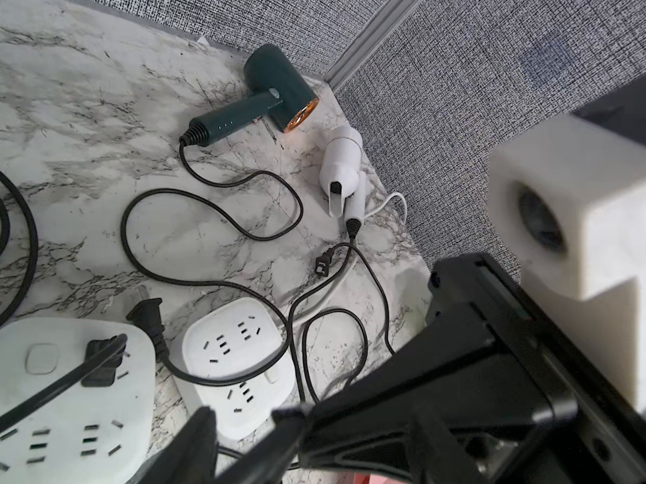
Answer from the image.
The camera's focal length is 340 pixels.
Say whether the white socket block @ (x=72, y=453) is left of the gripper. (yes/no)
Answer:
Yes
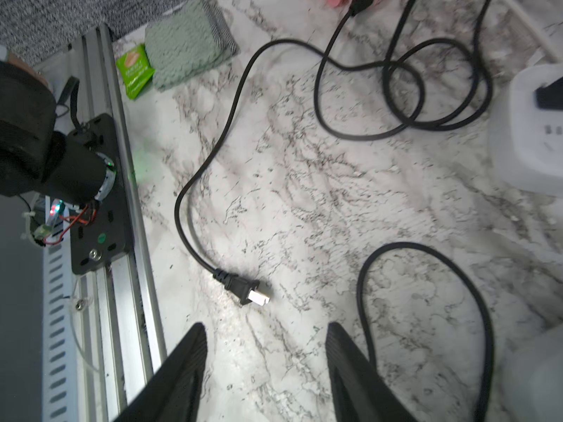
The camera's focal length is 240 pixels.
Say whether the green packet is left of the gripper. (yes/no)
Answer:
Yes
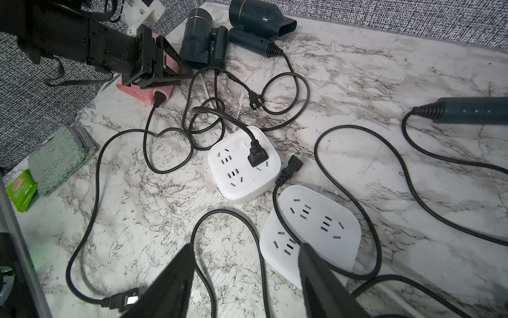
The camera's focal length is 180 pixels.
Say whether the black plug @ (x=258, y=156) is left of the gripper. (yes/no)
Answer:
No
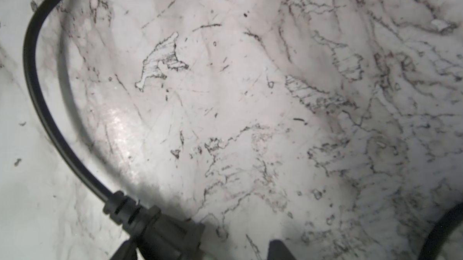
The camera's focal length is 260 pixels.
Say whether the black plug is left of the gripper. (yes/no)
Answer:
Yes
